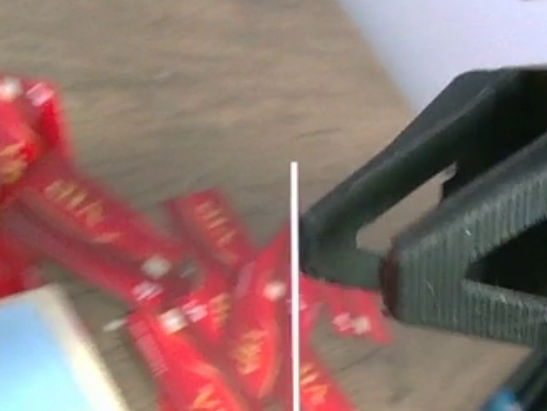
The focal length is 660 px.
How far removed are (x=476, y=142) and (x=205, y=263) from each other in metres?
0.23

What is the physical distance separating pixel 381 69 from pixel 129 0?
1.041 ft

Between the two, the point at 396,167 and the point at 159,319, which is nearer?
the point at 396,167

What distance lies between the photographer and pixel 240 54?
1.771 feet

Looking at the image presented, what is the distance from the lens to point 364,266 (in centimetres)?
15.2

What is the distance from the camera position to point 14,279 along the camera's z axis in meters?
0.29

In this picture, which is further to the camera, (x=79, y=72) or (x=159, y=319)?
(x=79, y=72)

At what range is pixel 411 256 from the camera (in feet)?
0.38

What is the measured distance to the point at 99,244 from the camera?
32.9 cm

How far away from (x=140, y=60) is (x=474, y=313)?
1.207 ft

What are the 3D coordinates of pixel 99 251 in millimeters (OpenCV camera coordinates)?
(-86, 23, 327)

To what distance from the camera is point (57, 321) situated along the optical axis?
0.935 ft

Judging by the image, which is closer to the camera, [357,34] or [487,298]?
[487,298]

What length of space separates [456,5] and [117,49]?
0.43 m

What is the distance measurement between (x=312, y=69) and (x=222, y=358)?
34.4cm

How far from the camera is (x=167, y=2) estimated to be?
1.691 ft

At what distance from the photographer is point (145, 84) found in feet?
1.44

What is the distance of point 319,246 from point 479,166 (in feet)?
0.18

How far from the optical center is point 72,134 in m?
0.37

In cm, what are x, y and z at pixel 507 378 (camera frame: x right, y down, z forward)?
(19.4, 14.2, 52.1)

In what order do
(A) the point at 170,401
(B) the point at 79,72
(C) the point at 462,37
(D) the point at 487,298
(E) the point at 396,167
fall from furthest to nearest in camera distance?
(C) the point at 462,37 > (B) the point at 79,72 > (A) the point at 170,401 > (E) the point at 396,167 > (D) the point at 487,298

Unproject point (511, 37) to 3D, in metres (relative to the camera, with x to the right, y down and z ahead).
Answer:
(0.247, -0.173, 0.693)

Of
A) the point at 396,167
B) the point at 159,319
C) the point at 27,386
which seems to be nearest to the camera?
the point at 396,167
